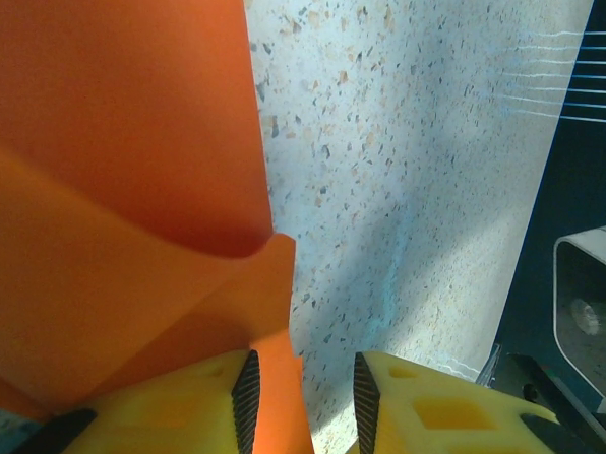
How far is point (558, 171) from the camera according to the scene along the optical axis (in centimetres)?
56.4

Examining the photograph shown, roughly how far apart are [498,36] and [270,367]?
0.648 feet

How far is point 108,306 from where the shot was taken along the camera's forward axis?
64 mm

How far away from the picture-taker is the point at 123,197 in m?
0.061

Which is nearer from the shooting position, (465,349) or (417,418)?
(417,418)

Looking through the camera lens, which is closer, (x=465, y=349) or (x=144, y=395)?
(x=144, y=395)

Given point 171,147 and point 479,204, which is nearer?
point 171,147

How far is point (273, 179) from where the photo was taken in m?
0.091

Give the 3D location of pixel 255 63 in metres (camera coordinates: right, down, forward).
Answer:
(-0.009, -0.032, 0.077)

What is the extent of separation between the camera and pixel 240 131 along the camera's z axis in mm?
77

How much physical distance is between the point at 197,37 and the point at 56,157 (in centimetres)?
2.9

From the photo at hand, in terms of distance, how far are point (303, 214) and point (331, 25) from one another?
0.046 meters

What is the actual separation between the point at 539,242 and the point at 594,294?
56.7 cm

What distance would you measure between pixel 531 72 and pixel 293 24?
0.274m

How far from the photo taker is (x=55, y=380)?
0.060 meters

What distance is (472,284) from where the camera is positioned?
319 millimetres

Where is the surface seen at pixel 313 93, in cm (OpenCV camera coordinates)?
(0.3, -3.2, 9.4)

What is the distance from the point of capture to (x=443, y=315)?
0.267 metres

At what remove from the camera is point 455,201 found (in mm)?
215

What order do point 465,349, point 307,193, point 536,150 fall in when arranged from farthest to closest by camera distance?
point 536,150 → point 465,349 → point 307,193

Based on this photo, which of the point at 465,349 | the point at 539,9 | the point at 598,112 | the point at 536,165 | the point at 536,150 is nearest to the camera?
the point at 539,9

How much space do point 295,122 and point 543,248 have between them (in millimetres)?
615

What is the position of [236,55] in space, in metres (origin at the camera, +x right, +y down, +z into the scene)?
(-0.012, -0.031, 0.071)
